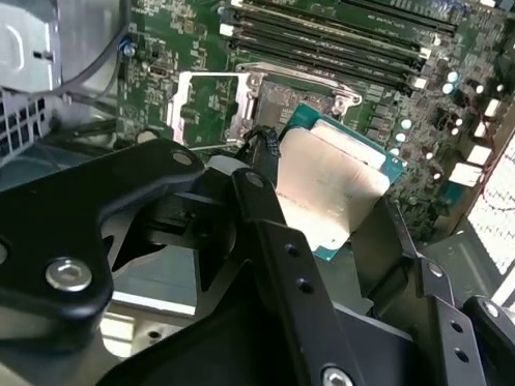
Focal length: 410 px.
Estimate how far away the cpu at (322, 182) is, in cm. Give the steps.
Actual span ≈ 4.0 cm
Edges: (280, 154), (367, 213)
Span in the image = √((367 - 280)² + (213 - 154)²) = 105 px
Depth = focal length × actual span / span in the image = 410 × 4.0 / 105 = 15.6 cm
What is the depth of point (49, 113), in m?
0.36
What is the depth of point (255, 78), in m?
0.32
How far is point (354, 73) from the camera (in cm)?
32.1
